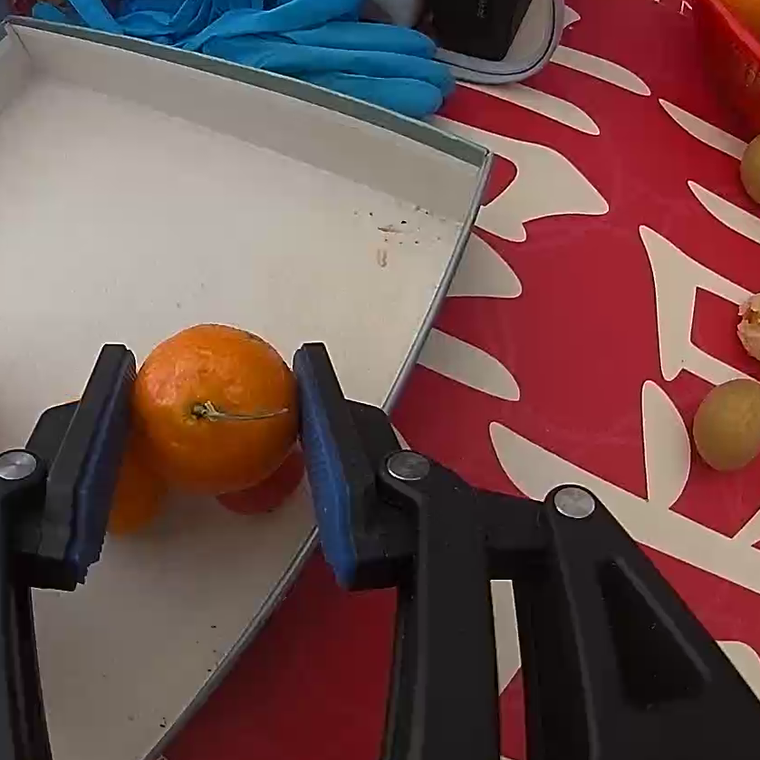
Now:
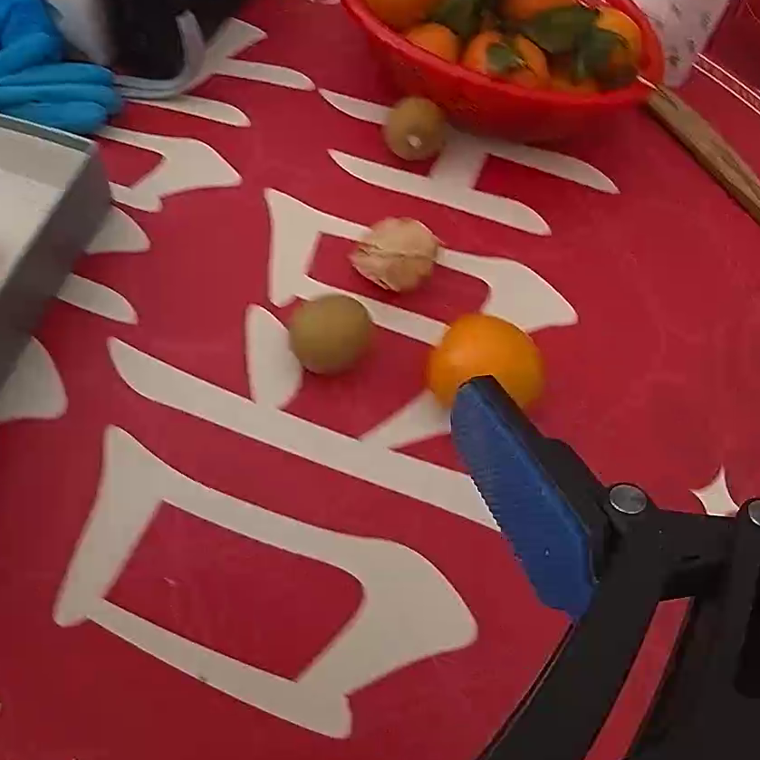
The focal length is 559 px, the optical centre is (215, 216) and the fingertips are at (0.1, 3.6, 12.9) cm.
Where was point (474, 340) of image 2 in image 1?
out of view
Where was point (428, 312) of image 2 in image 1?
out of view
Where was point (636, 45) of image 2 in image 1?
out of view
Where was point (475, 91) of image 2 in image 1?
out of view
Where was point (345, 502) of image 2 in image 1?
[715, 604]
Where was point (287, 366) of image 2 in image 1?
[679, 457]
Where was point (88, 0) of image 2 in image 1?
out of view
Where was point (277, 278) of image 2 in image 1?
[663, 345]
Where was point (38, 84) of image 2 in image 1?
[349, 48]
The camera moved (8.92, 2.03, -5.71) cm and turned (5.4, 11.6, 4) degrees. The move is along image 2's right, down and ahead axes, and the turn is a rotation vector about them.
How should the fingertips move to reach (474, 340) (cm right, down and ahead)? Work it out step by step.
In image 1: out of view, so can't triangulate
Depth by eye ≈ 15.1 cm
Right of the camera ≈ 7.7 cm
Down from the camera ≈ 3.7 cm
Offset = (right, down, depth) - fingertips = (7.7, 3.7, 15.1) - (0.1, 3.6, 12.9) = (7.6, 0.1, 2.2) cm
Between the fingers? no
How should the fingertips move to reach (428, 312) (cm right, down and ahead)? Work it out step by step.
In image 1: out of view, so can't triangulate
Depth by eye ≈ 18.8 cm
Right of the camera ≈ 7.6 cm
Down from the camera ≈ 3.4 cm
Offset = (right, down, depth) - fingertips = (7.6, 3.4, 18.8) - (0.1, 3.6, 12.9) = (7.5, -0.2, 5.9) cm
Between the fingers? no
